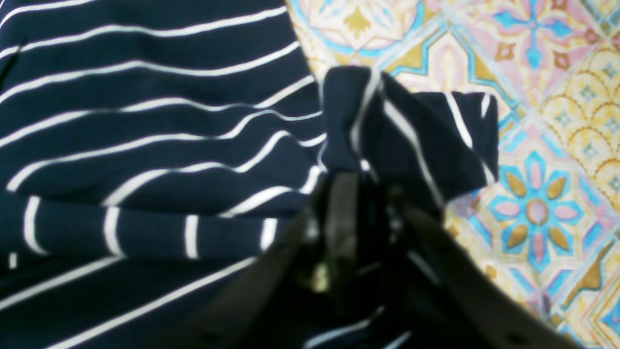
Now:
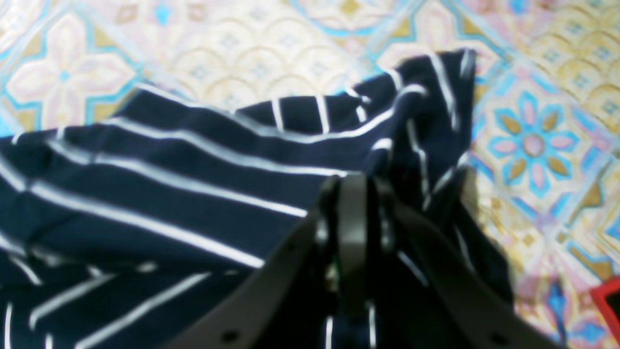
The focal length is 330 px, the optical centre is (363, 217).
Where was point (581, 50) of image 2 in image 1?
[593, 119]
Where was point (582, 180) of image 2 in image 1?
[583, 258]
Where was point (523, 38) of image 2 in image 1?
[538, 95]
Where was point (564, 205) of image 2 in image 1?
[562, 283]
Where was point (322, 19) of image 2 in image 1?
[325, 30]
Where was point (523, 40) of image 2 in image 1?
[537, 96]
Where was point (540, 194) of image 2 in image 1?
[538, 268]
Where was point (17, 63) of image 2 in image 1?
out of view
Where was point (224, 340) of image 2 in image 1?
on the gripper
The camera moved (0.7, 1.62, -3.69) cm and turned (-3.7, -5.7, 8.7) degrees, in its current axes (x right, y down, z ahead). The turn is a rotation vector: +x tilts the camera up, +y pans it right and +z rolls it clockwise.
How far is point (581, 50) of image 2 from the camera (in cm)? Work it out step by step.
Match in image 1: (593, 119)
Lens distortion: small
With the camera's turn undone = (593, 119) rotated by (3.7, 5.7, -8.7) degrees = (631, 46)
Shift in x = 631 - 581 = 50 px
Pixels from centre = 631 - 363 = 268 px
Depth = (focal length * move right - pixels from centre * move ahead) / shift = (330 * 0.7 - 268 * (-3.69)) / 50 = (231 - (-988.92)) / 50 = 1219.92 / 50 = 24.4 cm
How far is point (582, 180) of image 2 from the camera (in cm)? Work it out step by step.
Match in image 1: (583, 258)
Lens distortion: small
With the camera's turn undone = (583, 258) rotated by (3.7, 5.7, -8.7) degrees = (636, 200)
Shift in x = 636 - 582 = 54 px
Pixels from centre = 636 - 363 = 273 px
Depth = (focal length * move right - pixels from centre * move ahead) / shift = (330 * 0.7 - 273 * (-3.69)) / 54 = (231 - (-1007.37)) / 54 = 1238.37 / 54 = 22.9 cm
